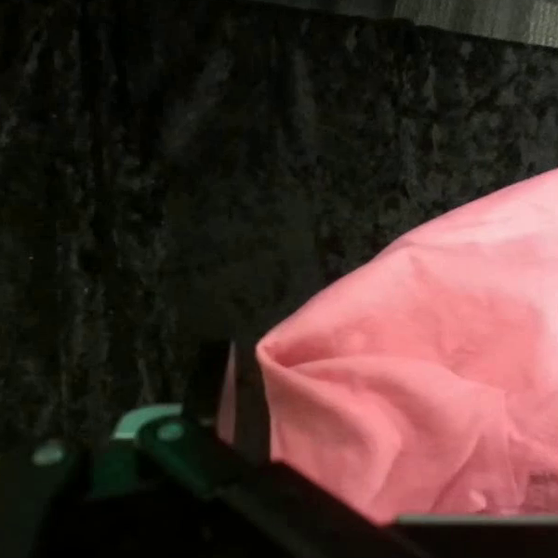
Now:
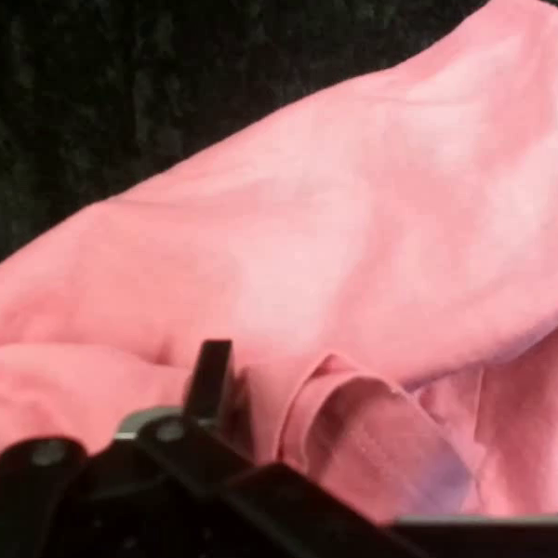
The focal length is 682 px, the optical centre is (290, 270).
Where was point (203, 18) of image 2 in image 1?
[462, 74]
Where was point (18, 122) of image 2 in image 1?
[301, 150]
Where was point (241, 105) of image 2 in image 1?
[493, 158]
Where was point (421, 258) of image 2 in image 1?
out of view
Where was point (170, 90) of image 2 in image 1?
[433, 137]
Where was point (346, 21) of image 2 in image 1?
out of view
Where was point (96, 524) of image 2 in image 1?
on the gripper
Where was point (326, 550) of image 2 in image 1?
on the gripper
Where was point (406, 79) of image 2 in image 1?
out of view
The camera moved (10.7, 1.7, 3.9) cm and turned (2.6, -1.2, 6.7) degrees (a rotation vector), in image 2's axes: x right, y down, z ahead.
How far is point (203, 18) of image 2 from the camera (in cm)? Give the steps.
In image 1: (462, 74)
Lens distortion: small
Corrected for the turn = (462, 74) rotated by (-2.6, 1.2, -6.7) degrees = (453, 87)
Disparity in x = 453 - 203 = 250 px
Pixels from centre = 453 - 290 = 163 px
Depth = (focal length * move right - pixels from centre * move ahead) / disparity = (682 * 10.7 - 163 * 3.9) / 250 = (7297.4 - 635.7) / 250 = 6661.7 / 250 = 26.6 cm
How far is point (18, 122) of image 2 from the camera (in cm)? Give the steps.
In image 1: (301, 150)
Lens distortion: small
Corrected for the turn = (301, 150) rotated by (-2.6, 1.2, -6.7) degrees = (303, 180)
Disparity in x = 303 - 18 = 285 px
Pixels from centre = 303 - 290 = 13 px
Depth = (focal length * move right - pixels from centre * move ahead) / disparity = (682 * 10.7 - 13 * 3.9) / 285 = (7297.4 - 50.7) / 285 = 7246.7 / 285 = 25.4 cm
